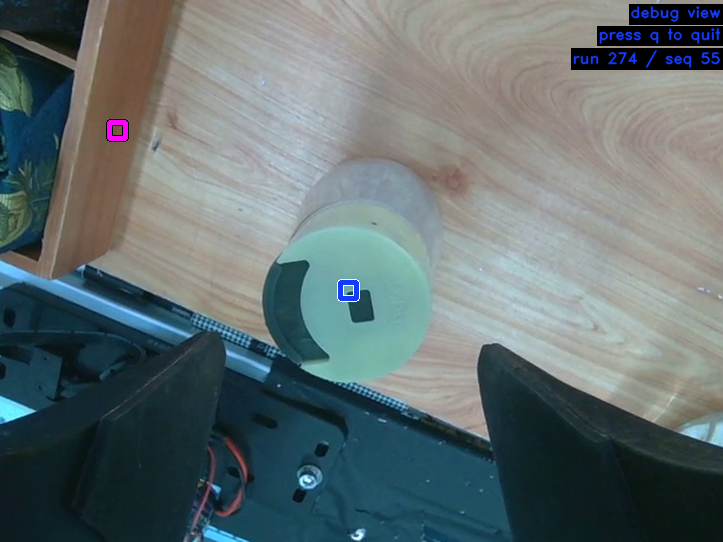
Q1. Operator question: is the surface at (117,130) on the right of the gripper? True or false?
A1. false

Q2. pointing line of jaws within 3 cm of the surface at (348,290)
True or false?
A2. true

